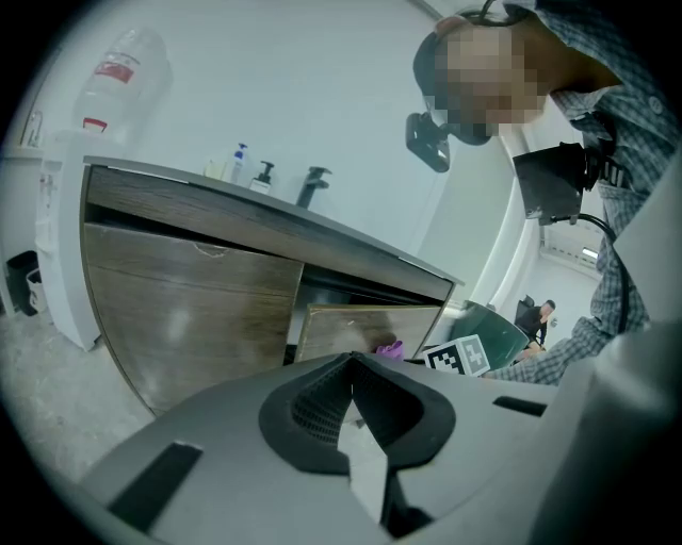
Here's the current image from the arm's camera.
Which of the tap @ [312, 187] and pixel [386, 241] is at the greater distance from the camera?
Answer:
Pixel [386, 241].
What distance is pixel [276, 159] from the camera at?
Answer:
51.7 cm.
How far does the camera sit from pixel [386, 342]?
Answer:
32.2 cm.
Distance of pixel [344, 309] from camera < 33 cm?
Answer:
Yes.
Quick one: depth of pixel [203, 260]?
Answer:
17.0 cm.
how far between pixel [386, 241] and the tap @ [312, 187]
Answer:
46.0 cm.
